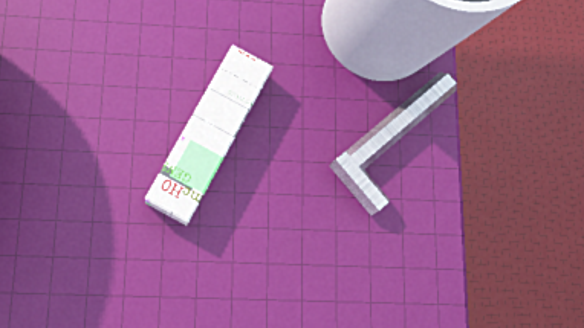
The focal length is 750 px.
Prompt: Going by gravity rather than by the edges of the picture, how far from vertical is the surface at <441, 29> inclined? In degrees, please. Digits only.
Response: 3

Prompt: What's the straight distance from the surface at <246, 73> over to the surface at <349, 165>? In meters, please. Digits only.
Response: 0.05

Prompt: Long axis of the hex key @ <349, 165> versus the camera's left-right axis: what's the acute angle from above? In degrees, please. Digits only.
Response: 41

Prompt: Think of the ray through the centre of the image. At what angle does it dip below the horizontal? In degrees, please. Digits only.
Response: 76

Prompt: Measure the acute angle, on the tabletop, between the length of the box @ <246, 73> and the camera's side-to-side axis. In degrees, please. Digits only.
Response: 63

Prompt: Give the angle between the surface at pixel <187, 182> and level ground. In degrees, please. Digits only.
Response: 0

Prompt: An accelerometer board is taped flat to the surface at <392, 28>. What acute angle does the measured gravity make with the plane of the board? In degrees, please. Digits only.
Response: 3

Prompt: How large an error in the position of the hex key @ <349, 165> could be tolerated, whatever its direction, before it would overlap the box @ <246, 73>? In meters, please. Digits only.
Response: 0.04

